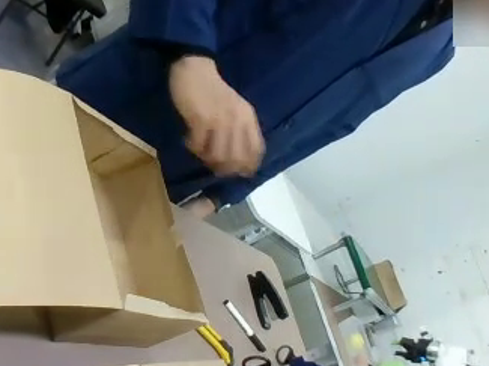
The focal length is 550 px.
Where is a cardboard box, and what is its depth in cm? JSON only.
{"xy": [36, 207], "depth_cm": 44.4}
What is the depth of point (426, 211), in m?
3.530
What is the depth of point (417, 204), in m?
3.571
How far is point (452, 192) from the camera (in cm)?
346.6
